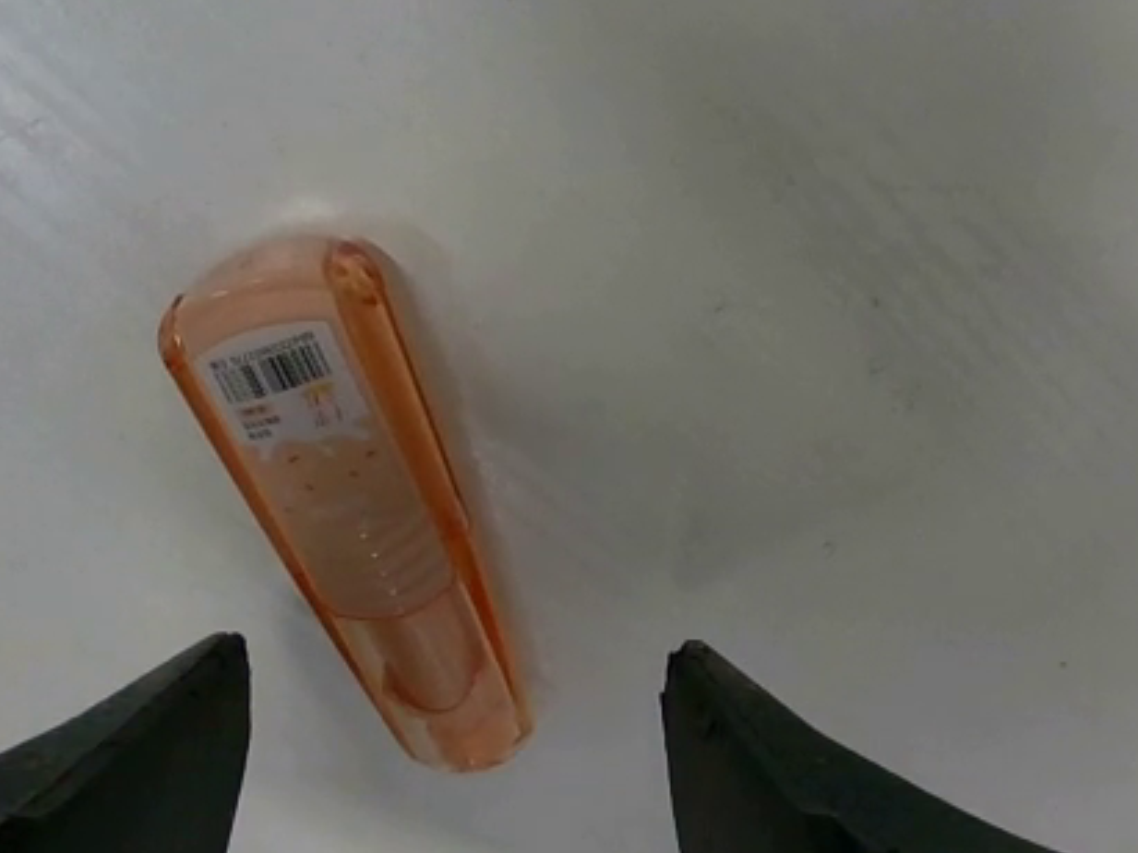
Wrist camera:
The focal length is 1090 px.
Where along the depth axis is the orange marker near (x=347, y=513), counting from the camera? Tell me briefly.
5.3 inches, roughly.
What would you say the width of the orange marker near (x=347, y=513) is? Tell me briefly.
Somewhere near 1.0 inches.
